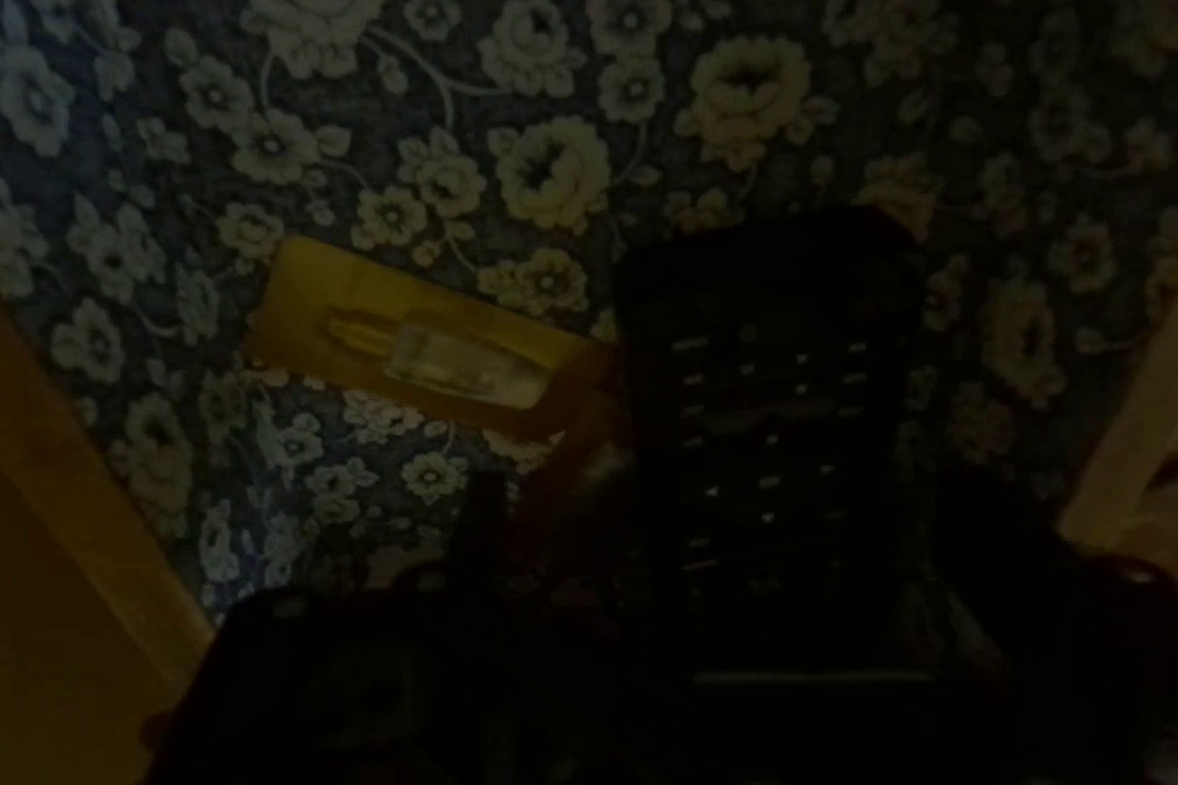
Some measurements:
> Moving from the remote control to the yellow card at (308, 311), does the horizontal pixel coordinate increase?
no
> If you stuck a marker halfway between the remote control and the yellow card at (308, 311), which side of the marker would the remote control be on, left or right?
right
